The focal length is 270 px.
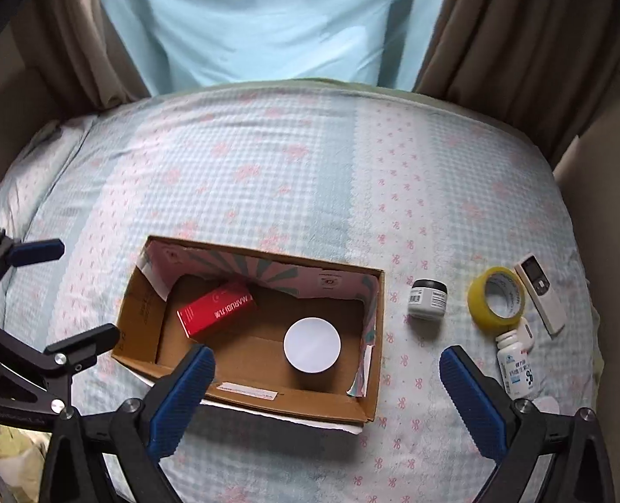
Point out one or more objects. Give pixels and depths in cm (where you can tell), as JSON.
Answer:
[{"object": "light blue checked sheet", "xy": [281, 183], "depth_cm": 47.2}, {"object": "small dark-lidded jar", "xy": [428, 298], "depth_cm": 33.0}, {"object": "red MARUBI carton", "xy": [216, 308], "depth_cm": 33.4}, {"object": "white remote", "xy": [540, 291], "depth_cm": 34.6}, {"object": "white-lidded jar", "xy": [311, 344], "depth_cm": 29.3}, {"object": "pale blue curtain", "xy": [259, 27]}]

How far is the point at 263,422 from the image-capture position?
0.950 ft

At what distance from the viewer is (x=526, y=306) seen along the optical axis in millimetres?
349

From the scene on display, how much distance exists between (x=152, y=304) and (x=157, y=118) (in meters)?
0.578

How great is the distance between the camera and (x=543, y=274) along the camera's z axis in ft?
1.177

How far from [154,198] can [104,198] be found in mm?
174

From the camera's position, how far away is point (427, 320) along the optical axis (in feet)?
1.166

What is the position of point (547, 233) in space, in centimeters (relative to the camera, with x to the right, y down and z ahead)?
(50.7, -4.9, 40.3)

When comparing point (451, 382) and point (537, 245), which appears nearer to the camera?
point (451, 382)

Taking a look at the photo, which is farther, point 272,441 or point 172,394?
point 272,441

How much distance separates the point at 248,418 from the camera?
0.957ft

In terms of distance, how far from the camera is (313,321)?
0.304m

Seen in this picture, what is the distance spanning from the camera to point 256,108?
580 mm

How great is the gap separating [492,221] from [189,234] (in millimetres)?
555

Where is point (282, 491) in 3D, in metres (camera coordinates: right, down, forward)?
(-0.042, 0.308, 0.240)

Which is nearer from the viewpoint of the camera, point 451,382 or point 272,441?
point 451,382

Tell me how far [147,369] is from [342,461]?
0.265 m

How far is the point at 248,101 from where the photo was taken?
0.596 m
